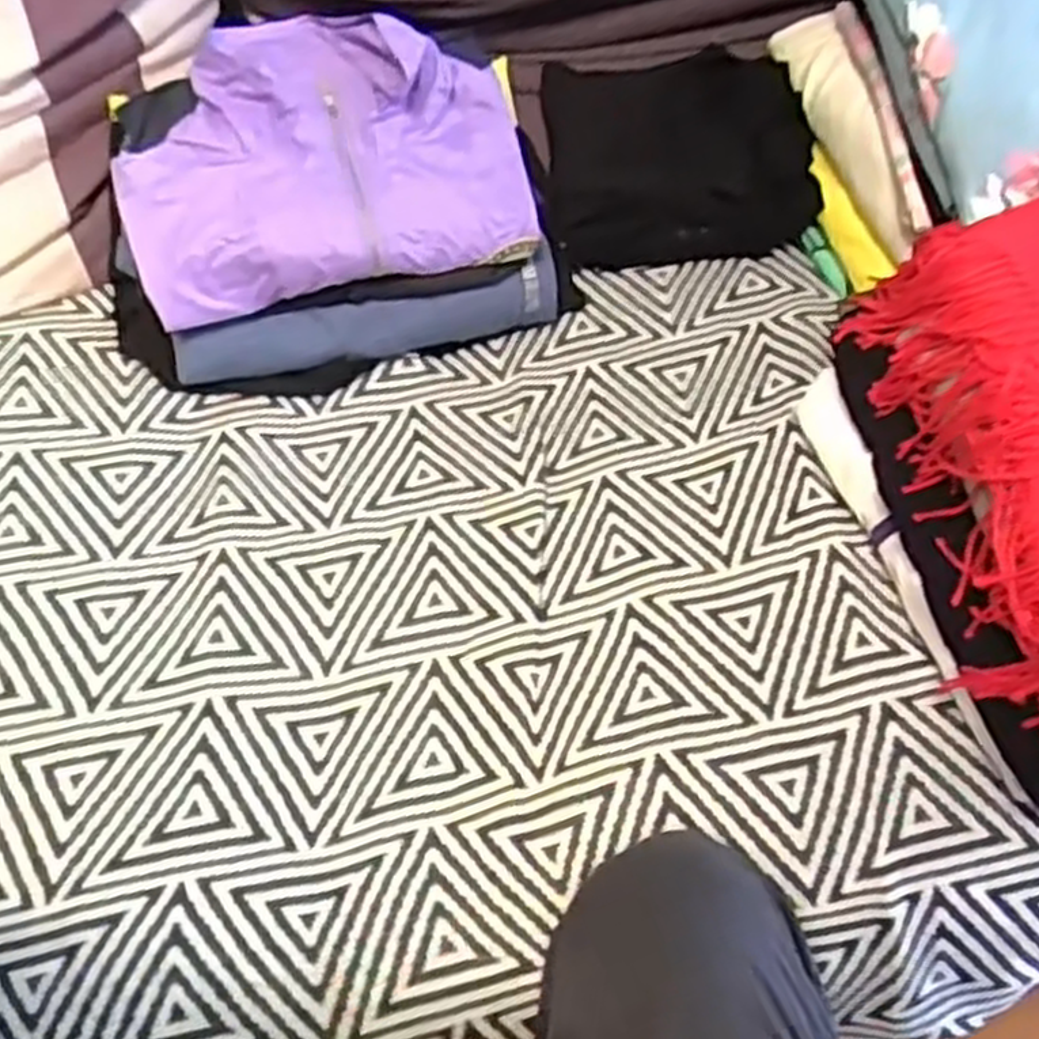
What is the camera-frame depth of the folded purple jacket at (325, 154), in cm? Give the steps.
Opposite edges: (114, 198), (511, 113)
Real size parallel to the image plane ≈ 30.3 cm
Size in the image = √((511 − 114)² + (198 − 113)²) = 406 px
Focal length ≈ 1050 px
Depth = focal length × real size ÷ size in the image = 1050 × 30.3 ÷ 406 = 78.4 cm
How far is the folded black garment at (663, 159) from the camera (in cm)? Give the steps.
Opposite edges: (544, 190), (819, 190)
Real size parallel to the image plane ≈ 23.7 cm
Size in the image = 819 − 544 = 275 px
Depth = focal length × real size ÷ size in the image = 1050 × 23.7 ÷ 275 = 90.5 cm
